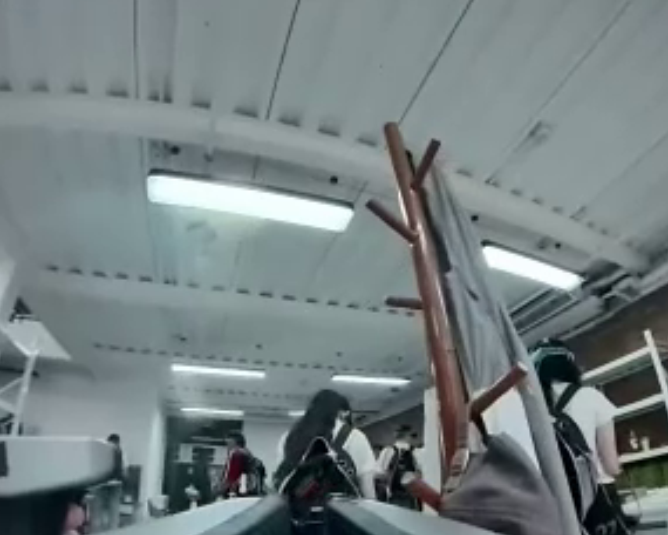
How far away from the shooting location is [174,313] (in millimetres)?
3568

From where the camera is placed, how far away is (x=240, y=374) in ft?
13.942

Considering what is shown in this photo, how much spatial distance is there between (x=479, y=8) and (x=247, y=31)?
110.7 centimetres

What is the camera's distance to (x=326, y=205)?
200.6 centimetres

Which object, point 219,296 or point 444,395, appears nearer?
point 444,395

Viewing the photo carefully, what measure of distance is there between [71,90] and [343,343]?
12.237 ft

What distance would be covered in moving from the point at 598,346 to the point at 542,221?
7.440 feet

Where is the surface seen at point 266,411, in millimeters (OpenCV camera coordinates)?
(-982, 2103, 4828)

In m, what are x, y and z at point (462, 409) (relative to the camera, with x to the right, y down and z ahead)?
(0.157, 0.167, 0.392)

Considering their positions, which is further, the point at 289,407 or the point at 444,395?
the point at 289,407

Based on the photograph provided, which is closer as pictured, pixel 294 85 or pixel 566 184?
pixel 294 85

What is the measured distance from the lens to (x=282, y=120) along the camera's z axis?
197.0 centimetres

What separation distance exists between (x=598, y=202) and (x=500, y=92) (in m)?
1.481

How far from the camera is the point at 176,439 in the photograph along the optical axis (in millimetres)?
4320

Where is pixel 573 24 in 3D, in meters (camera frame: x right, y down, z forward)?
(1.233, -1.265, 1.486)

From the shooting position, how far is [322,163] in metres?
2.012

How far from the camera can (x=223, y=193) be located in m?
1.855

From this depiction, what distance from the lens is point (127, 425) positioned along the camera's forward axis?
4133mm

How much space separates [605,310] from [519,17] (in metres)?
3.535

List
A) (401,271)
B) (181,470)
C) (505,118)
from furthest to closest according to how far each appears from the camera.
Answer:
(181,470)
(401,271)
(505,118)

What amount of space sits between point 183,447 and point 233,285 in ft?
9.072

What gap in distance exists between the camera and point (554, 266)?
2.665 metres

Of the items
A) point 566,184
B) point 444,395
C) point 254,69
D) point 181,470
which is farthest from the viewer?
point 181,470
